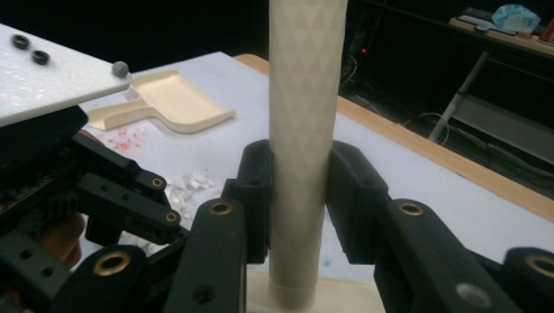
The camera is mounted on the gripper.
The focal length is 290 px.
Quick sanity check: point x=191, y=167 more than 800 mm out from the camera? no
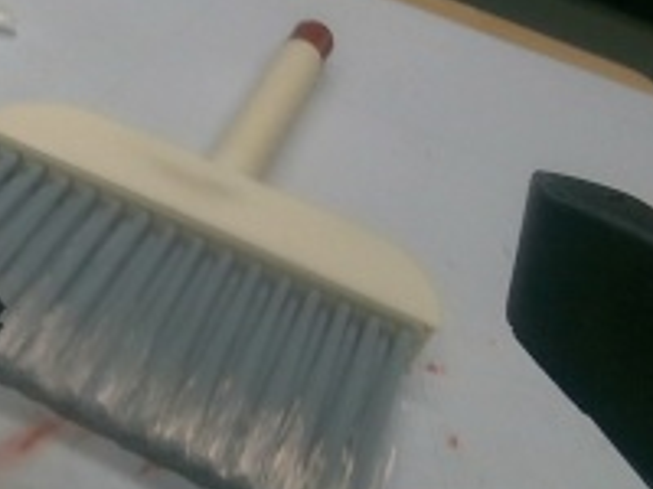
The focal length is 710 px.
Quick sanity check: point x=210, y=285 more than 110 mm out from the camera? yes
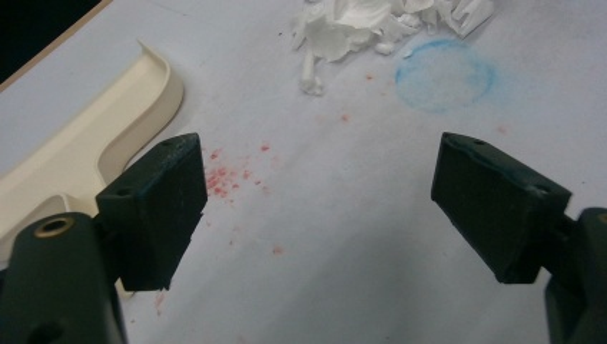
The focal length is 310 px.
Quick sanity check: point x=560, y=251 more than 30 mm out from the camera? yes
